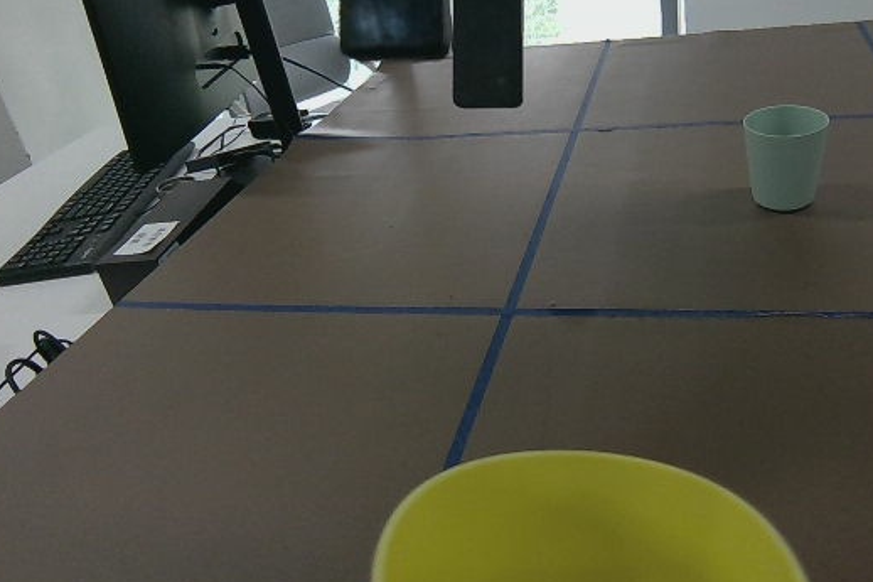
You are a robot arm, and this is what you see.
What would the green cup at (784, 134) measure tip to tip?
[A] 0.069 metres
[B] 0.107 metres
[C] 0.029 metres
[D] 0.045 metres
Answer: [B]
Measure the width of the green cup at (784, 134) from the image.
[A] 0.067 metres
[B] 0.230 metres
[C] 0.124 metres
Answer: [A]
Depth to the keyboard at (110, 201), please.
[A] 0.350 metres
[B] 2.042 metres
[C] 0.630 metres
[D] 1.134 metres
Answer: [D]
